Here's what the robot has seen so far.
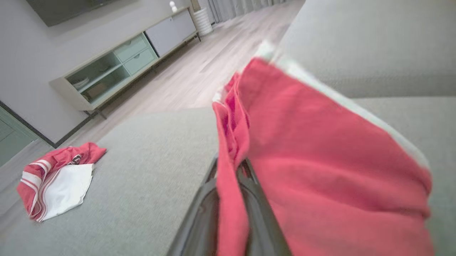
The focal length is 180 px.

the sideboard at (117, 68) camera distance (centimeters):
188.5
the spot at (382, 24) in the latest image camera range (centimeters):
42.7
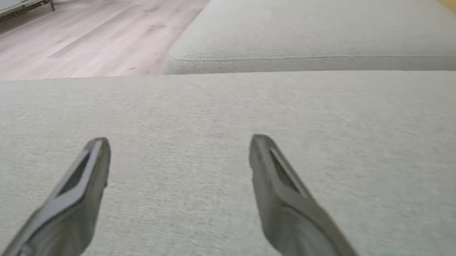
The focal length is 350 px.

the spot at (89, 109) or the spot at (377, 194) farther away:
spot at (89, 109)
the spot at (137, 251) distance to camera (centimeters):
21.0
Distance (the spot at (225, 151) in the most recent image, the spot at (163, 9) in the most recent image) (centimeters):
241.8
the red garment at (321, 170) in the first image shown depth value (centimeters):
14.9
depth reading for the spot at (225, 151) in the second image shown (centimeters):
28.6
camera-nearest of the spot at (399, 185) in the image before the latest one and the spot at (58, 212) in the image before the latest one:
spot at (399, 185) in the image before the latest one
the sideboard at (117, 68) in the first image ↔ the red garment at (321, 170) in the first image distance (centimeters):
231.3
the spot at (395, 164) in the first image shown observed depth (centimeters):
14.3
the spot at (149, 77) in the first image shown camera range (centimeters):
231.8
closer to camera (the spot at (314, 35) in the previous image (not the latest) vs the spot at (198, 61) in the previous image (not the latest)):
spot at (314, 35) in the previous image (not the latest)
